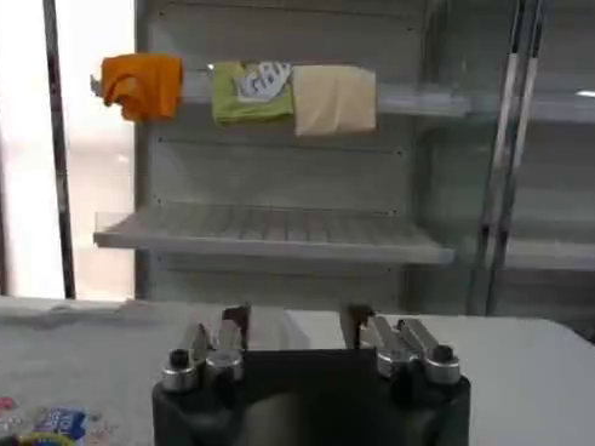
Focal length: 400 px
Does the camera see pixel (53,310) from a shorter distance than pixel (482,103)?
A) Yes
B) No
A
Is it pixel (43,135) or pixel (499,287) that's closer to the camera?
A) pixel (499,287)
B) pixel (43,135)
A
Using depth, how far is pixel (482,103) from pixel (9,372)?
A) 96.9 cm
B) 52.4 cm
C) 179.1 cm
A
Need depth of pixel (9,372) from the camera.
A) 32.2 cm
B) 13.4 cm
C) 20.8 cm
A
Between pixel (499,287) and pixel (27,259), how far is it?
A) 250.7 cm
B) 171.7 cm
B
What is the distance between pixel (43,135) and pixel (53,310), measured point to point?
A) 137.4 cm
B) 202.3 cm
A
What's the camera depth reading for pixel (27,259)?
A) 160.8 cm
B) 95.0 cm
A
